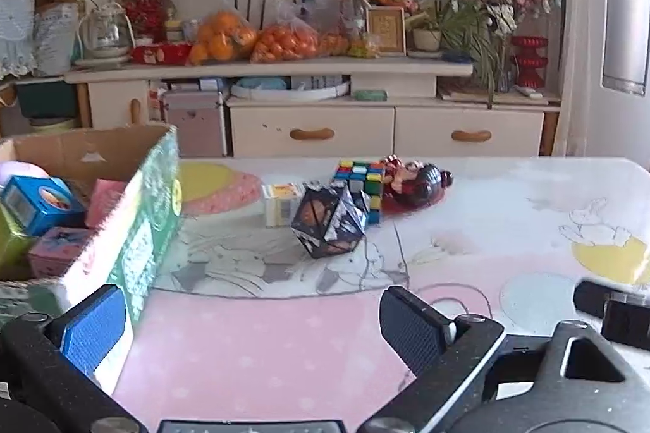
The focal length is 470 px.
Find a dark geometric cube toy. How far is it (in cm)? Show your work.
Location: (331, 219)
Endpoints: (292, 223), (367, 218)
Apparent size = sqrt((367 - 292)^2 + (223 - 218)^2) = 75 px
Physical size ≈ 6.5 cm
Distance = focal length * physical size / apparent size = 470 * 6.5 / 75 = 40.7 cm
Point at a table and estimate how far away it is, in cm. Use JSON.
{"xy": [503, 234], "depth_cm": 42.7}
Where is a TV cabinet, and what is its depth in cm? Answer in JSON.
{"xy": [313, 120], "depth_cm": 145.8}
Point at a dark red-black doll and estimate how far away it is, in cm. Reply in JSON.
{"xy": [418, 183], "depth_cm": 46.3}
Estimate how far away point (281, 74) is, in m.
1.506
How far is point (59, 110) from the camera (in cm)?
165.8
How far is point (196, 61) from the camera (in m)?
1.443
